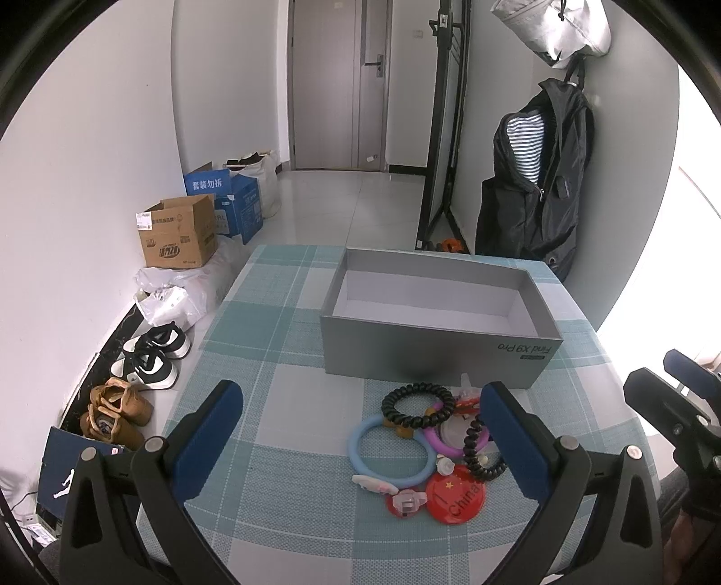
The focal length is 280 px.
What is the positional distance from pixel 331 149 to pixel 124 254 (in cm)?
195.4

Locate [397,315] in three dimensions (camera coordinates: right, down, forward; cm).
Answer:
(3.6, 0.8, 26.8)

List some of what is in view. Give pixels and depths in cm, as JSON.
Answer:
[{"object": "open grey cardboard box", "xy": [433, 355], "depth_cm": 18.8}, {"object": "brown cardboard carton", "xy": [176, 234], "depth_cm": 73.9}, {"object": "blue carton", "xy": [212, 185], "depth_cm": 98.8}, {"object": "checked bench", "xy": [269, 324], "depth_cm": 25.5}, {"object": "round red badge", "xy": [455, 495], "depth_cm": 13.6}]

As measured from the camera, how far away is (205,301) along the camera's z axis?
2.633 feet

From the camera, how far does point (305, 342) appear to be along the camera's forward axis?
0.242 m

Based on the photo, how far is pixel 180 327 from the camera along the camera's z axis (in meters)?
0.748

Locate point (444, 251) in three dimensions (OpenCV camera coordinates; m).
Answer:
(0.359, -0.236, 1.128)

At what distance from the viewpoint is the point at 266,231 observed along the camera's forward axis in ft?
4.297

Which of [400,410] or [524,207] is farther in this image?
[524,207]

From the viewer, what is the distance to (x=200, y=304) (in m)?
0.795

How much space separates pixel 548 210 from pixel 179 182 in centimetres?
129.3

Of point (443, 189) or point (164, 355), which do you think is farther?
point (443, 189)

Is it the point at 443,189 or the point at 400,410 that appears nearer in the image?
the point at 400,410

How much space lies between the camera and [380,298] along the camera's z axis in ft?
0.909

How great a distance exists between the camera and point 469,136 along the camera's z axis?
1.052 meters

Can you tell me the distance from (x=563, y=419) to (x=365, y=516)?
178mm

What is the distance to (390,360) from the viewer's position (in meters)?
0.197

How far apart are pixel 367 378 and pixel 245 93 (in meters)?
1.939
